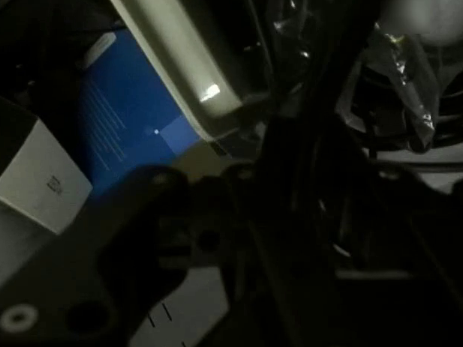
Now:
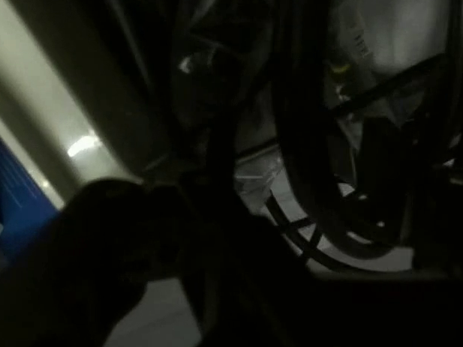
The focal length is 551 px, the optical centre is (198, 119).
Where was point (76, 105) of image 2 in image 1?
[202, 45]
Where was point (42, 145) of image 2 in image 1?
[177, 74]
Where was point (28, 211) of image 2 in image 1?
[114, 172]
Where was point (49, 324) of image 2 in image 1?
on the gripper
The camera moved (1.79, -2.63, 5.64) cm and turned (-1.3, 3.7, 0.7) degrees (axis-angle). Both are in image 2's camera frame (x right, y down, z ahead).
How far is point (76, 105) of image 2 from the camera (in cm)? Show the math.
Match in image 1: (202, 45)
Lens distortion: small
With the camera's turn undone = (202, 45) rotated by (1.3, -3.7, -0.7) degrees = (165, 32)
Shift in x = 165 − 76 = 89 px
Pixels from centre = 165 − 198 = -33 px
Depth = (focal length × move right − pixels from centre × move ahead) ÷ shift = (551 × 1.79 − (-33) × 5.64) ÷ 89 = (986.29 − (-186.12)) ÷ 89 = 1172.41 ÷ 89 = 13.2 cm
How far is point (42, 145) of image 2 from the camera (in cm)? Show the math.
Match in image 1: (177, 74)
Lens distortion: small
With the camera's turn undone = (177, 74) rotated by (1.3, -3.7, -0.7) degrees = (141, 62)
Shift in x = 141 − 42 = 99 px
Pixels from centre = 141 − 198 = -57 px
Depth = (focal length × move right − pixels from centre × move ahead) ÷ shift = (551 × 1.79 − (-57) × 5.64) ÷ 99 = (986.29 − (-321.48)) ÷ 99 = 1307.77 ÷ 99 = 13.2 cm
